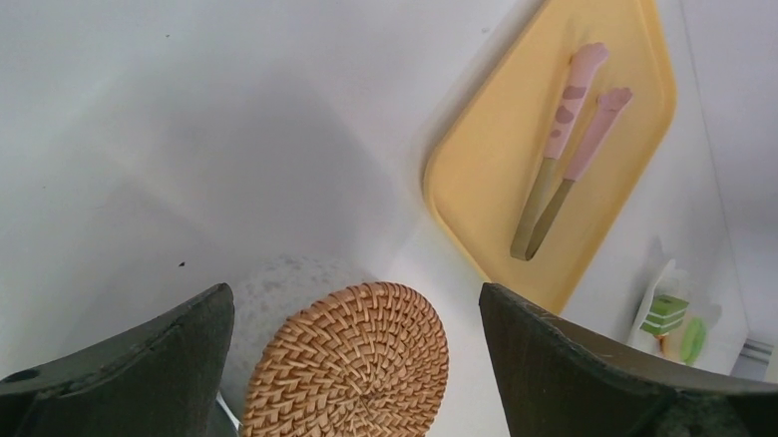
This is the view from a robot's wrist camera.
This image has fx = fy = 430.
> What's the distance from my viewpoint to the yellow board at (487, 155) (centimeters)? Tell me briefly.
I'd estimate 32.2 cm.
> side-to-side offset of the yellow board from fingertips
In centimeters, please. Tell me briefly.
9.7 cm to the right, approximately.
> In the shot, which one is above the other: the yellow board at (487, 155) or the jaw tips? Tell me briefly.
The yellow board at (487, 155) appears above the jaw tips in the shot.
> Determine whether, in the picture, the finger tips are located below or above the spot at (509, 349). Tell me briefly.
The finger tips appear above the spot at (509, 349) in the picture.
